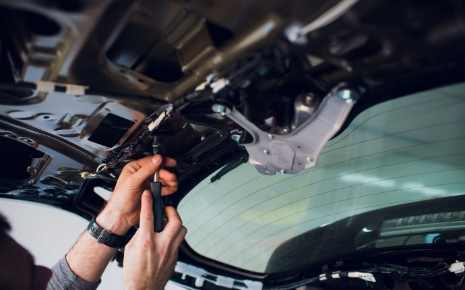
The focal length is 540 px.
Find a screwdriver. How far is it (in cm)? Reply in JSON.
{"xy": [157, 194], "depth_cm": 86.0}
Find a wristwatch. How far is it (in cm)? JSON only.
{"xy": [106, 235], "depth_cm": 97.7}
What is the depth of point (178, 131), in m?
0.837
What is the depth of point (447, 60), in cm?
60.2
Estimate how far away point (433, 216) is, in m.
0.895
